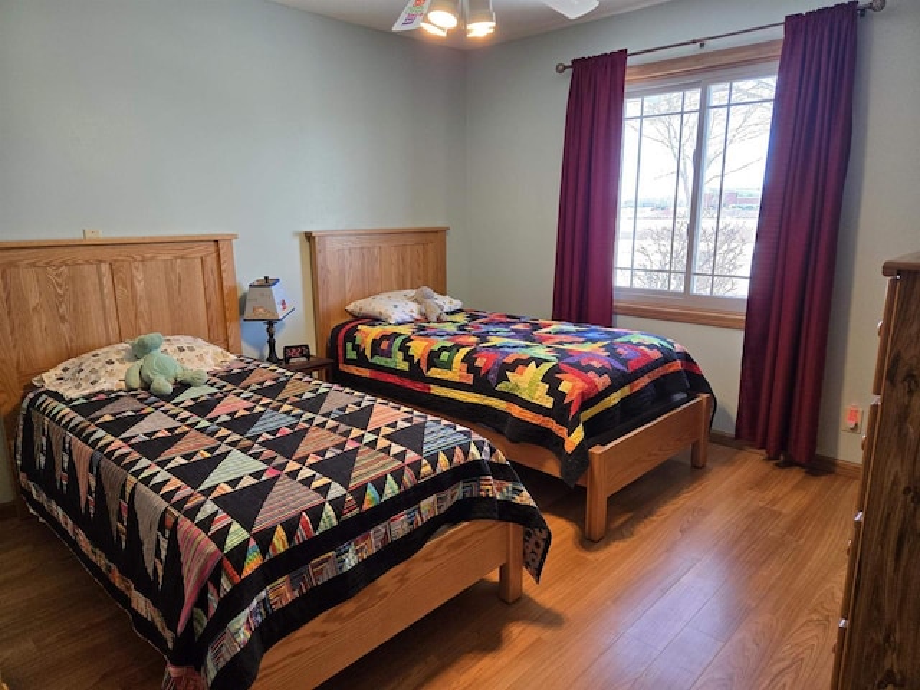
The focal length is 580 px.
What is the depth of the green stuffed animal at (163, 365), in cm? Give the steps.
Edges: (124, 376), (206, 375)
Actual size ~ 35.4 cm
Apparent size = sqrt((206 - 124)**2 + (376 - 375)**2) = 82 px
Depth = focal length * actual size / apparent size = 580 * 35.4 / 82 = 250.4 cm
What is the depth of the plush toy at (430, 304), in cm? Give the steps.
Edges: (419, 287), (438, 321)
Actual size ~ 25.6 cm
Apparent size = sqrt((438 - 419)**2 + (321 - 287)**2) = 39 px
Depth = focal length * actual size / apparent size = 580 * 25.6 / 39 = 380.7 cm
